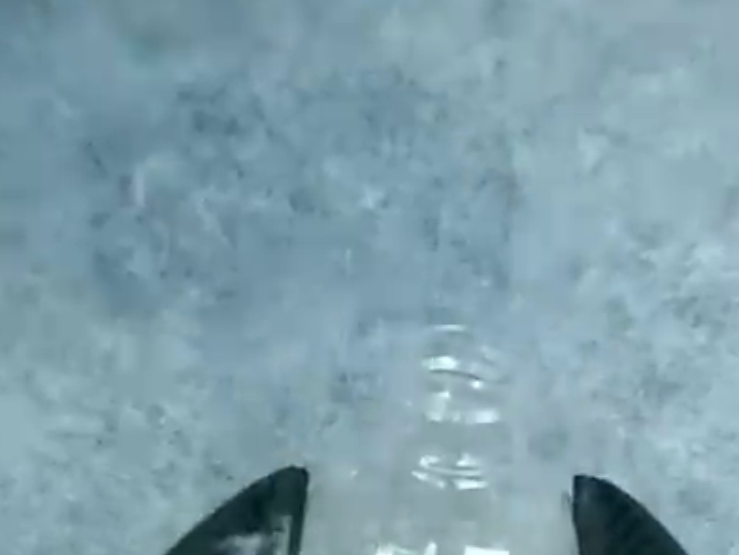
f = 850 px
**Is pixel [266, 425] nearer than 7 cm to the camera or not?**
no

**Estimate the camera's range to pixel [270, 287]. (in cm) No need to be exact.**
Somewhere near 14 cm.

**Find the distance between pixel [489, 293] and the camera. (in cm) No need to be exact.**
It's about 14 cm away.

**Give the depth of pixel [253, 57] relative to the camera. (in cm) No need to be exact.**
The camera is 13 cm from pixel [253, 57].

